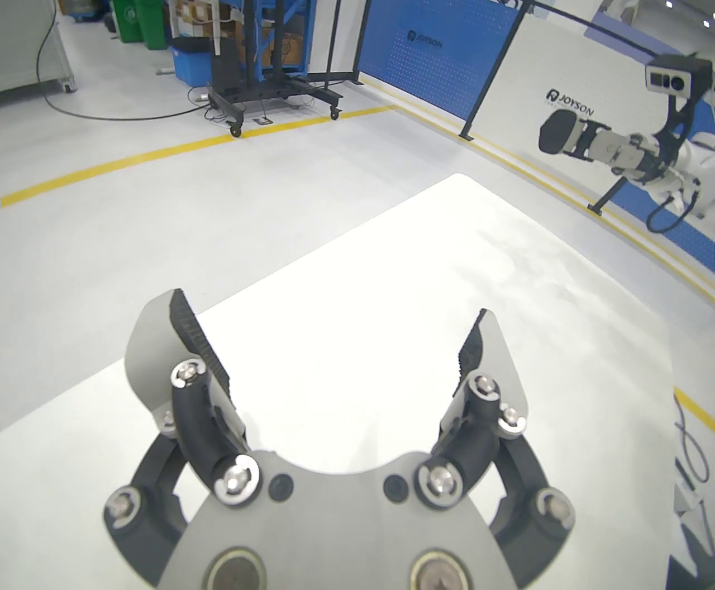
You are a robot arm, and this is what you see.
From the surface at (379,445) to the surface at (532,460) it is 20 centimeters.
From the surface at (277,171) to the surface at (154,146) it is 77 centimeters.
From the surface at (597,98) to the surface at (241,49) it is 288 centimeters.
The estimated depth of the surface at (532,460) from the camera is 8 centimeters.
